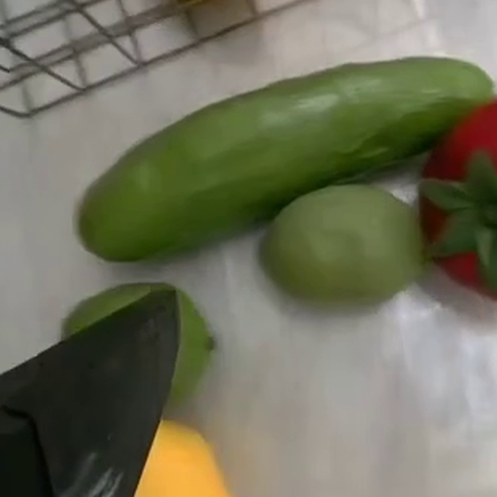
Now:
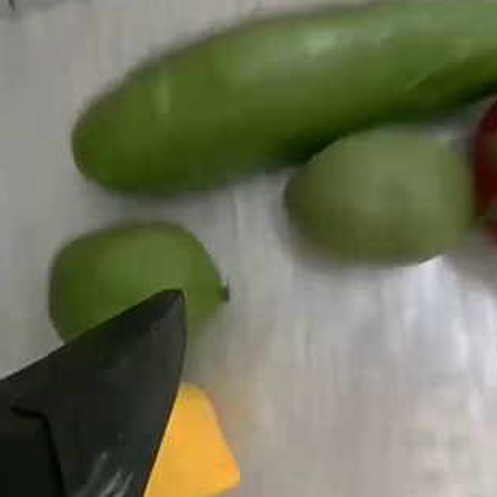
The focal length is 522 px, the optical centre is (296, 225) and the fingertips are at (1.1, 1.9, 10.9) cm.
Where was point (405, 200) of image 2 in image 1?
[358, 244]
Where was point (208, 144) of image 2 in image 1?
[187, 211]
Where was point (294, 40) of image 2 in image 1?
[257, 113]
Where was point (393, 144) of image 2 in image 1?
[344, 195]
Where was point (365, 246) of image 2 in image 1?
[334, 290]
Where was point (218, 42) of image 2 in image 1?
[189, 123]
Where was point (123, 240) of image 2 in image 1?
[123, 296]
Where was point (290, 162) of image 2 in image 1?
[264, 220]
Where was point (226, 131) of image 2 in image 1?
[201, 199]
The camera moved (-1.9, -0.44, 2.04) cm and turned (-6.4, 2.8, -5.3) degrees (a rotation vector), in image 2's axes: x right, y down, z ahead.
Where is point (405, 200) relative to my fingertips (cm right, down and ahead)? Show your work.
Same point in image 1: (358, 244)
Lens distortion: small
With the camera's turn undone = (358, 244) rotated by (6.4, -2.8, 5.3) degrees = (333, 190)
Disparity in x = 333 - 405 = -72 px
Pixels from centre = 333 - 296 = 37 px
Depth = (focal length * move right - pixels from centre * move ahead) / disparity = (522 * (-1.9) - 37 * 2.04) / (-72) = (-991.8 - 75.48) / (-72) = -1067.28 / (-72) = 14.8 cm
Right of the camera = (x - centre x) * depth / focal length = (405 - 296) * 14.8 / 522 = 3.1 cm
Down from the camera = (y - centre y) * depth / focal length = (200 - 225) * 14.8 / 522 = -0.7 cm
Offset = (right, down, depth) - fingertips = (3.1, -0.7, 14.8) - (1.1, 1.9, 10.9) = (2.0, -2.6, 3.9) cm
Between the fingers? no
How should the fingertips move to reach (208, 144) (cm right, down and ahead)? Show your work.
Same point in image 1: (187, 211)
Lens distortion: small
With the camera's turn undone = (187, 211) rotated by (6.4, -2.8, 5.3) degrees = (163, 140)
Disparity in x = 163 - 208 = -45 px
Pixels from centre = 163 - 296 = -133 px
Depth = (focal length * move right - pixels from centre * move ahead) / disparity = (522 * (-1.9) - (-133) * 2.04) / (-45) = (-991.8 - (-271.32)) / (-45) = -720.48 / (-45) = 16.0 cm
Right of the camera = (x - centre x) * depth / focal length = (208 - 296) * 16.0 / 522 = -2.7 cm
Down from the camera = (y - centre y) * depth / focal length = (144 - 225) * 16.0 / 522 = -2.5 cm
Offset = (right, down, depth) - fingertips = (-2.7, -2.5, 16.0) - (1.1, 1.9, 10.9) = (-3.8, -4.4, 5.1) cm
Between the fingers? no
